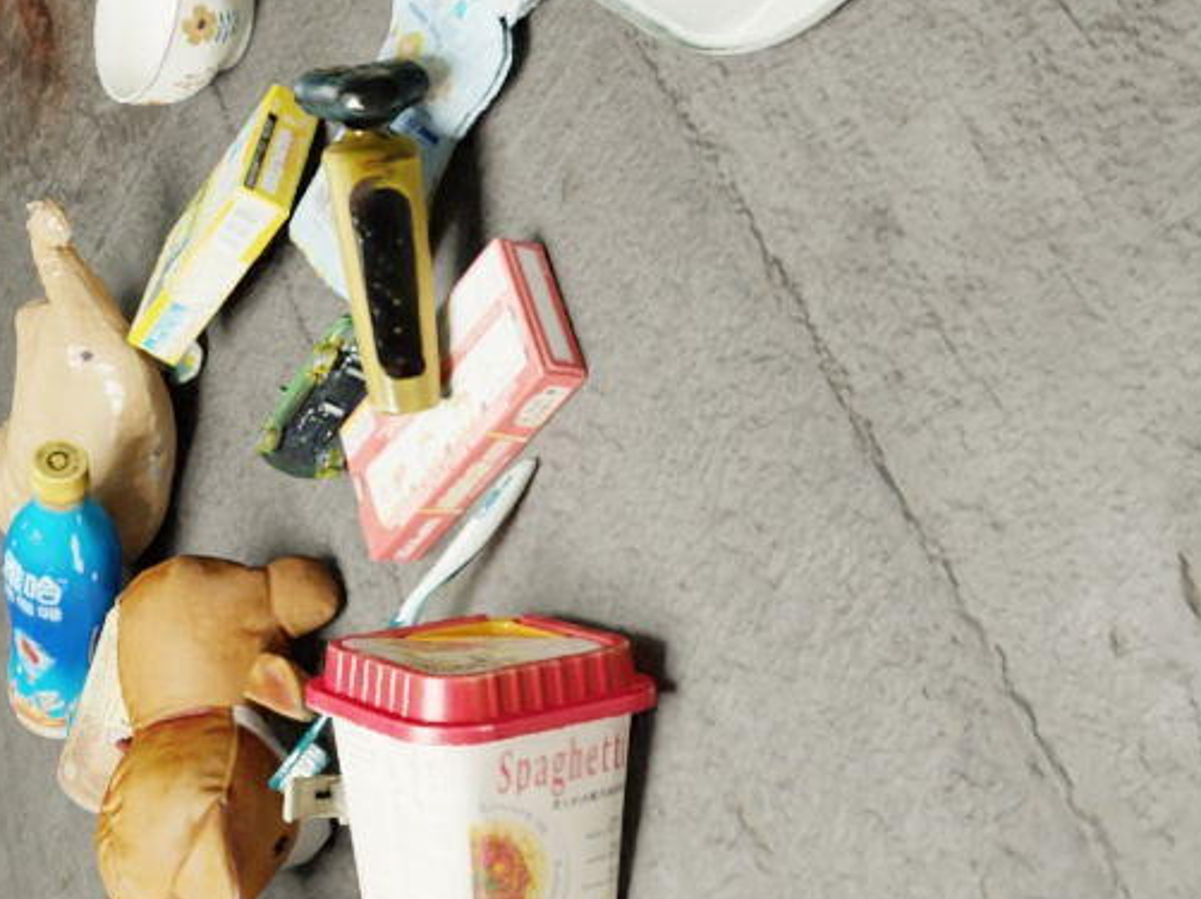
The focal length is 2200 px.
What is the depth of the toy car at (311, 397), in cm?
106.4
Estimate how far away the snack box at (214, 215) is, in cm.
115.9
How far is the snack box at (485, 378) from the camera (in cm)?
98.6
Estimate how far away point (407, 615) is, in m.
0.955
